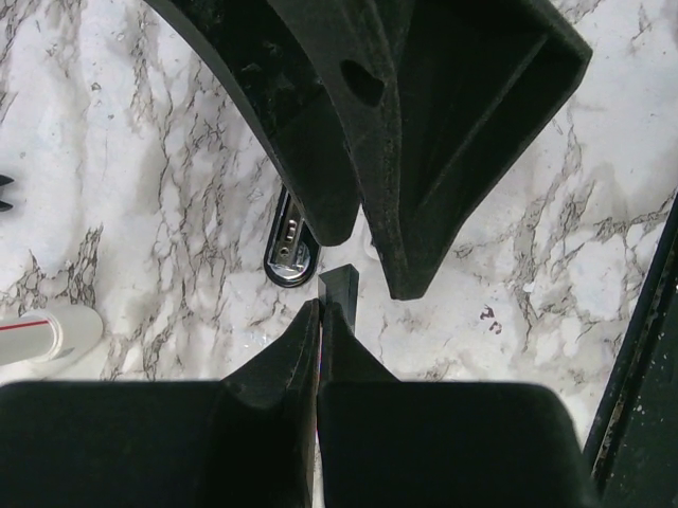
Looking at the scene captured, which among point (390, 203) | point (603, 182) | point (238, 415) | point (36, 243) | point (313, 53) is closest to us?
point (238, 415)

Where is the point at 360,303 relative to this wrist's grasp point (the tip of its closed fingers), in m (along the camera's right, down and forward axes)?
(0.020, 0.012, 0.143)

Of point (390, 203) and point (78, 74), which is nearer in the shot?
point (390, 203)

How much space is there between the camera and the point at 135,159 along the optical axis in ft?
0.993

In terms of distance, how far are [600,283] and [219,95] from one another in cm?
29.9

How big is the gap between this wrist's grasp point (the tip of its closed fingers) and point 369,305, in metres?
0.146

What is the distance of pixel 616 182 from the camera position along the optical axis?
0.285 m

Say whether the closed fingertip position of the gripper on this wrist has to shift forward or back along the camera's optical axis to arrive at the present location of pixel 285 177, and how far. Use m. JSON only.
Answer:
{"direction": "back", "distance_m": 0.019}

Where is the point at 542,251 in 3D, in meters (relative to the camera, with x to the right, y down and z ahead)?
(0.139, -0.005, 0.286)

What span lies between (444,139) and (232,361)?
244 millimetres

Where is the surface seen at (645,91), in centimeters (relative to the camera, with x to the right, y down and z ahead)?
(21.0, -11.6, 28.5)

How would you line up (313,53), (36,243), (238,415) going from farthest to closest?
(36,243) > (313,53) > (238,415)

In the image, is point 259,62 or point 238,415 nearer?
point 238,415

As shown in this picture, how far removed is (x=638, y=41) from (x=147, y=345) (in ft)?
1.338

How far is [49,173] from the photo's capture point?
1.003ft

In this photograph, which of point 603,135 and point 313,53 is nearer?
point 313,53

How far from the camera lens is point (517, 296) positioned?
11.29 inches

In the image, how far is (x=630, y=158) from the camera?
0.284m

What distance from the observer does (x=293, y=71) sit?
11.3 cm

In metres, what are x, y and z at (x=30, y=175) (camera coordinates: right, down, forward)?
(-0.233, -0.063, 0.307)

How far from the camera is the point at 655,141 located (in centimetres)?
28.4

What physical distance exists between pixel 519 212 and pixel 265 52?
0.232 metres

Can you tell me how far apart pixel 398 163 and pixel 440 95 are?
0.069 ft

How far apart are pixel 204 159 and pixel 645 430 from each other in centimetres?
36.2

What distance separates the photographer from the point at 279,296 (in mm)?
296

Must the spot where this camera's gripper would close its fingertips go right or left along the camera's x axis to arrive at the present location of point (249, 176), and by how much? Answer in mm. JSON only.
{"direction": "left", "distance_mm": 60}

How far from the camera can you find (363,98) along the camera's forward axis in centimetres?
7.4
